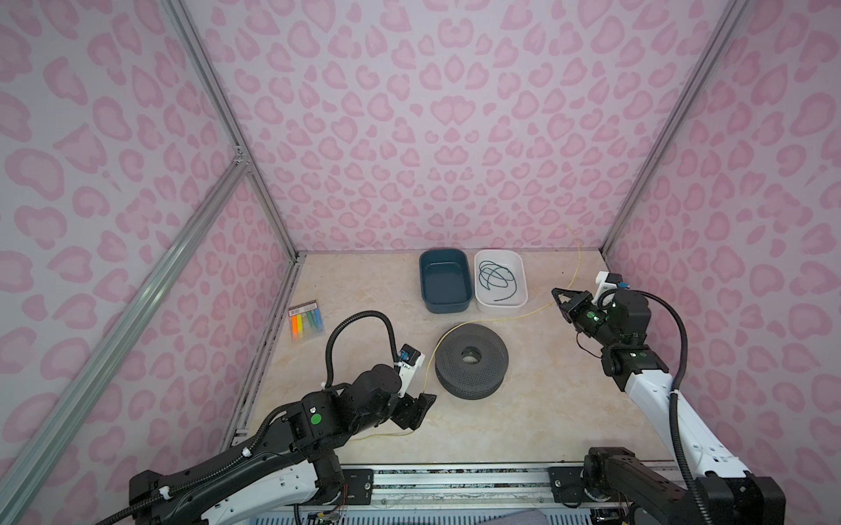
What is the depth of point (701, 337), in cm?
84.3
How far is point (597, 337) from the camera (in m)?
0.67
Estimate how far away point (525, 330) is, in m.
1.02
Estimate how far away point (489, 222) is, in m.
1.18
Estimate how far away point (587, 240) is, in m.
1.24
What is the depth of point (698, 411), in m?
0.86
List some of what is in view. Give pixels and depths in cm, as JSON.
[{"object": "black perforated cable spool", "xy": [475, 372], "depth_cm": 86.0}, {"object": "dark teal plastic tray", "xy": [447, 273], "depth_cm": 117.1}, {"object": "dark green cable", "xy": [514, 276], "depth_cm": 115.2}, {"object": "white plastic tray", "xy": [500, 284], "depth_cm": 112.4}]
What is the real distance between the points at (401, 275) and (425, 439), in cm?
54.9
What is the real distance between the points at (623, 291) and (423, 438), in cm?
57.4
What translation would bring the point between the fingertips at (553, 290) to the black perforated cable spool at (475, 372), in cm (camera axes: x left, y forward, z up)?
18.2, 6.1, -21.8
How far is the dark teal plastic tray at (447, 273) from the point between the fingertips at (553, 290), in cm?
44.7
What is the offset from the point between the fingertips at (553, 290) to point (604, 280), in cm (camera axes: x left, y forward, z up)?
-8.6, -7.2, 2.5
